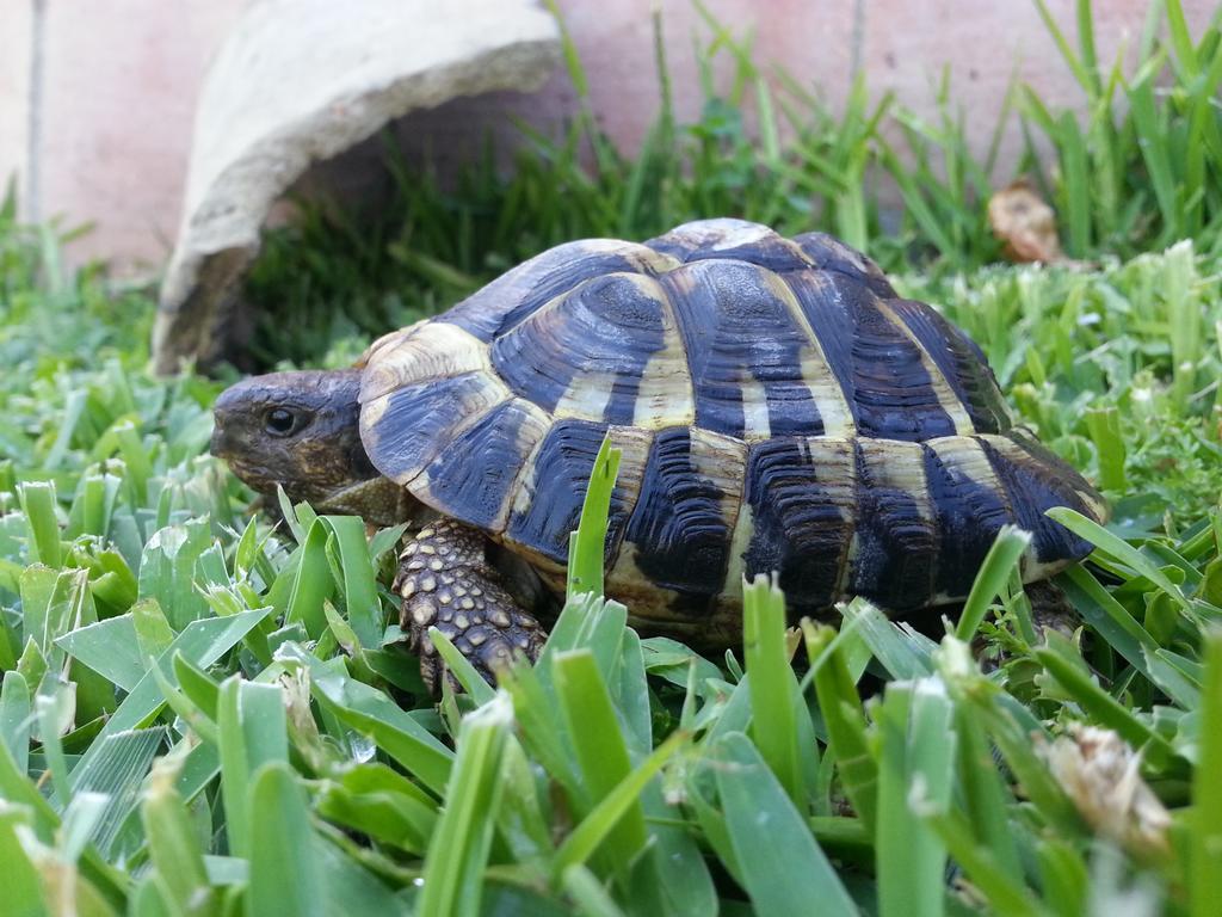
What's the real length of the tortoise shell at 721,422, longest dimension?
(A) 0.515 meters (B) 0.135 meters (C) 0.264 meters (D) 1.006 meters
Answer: B
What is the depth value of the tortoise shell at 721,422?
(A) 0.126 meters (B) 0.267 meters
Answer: B
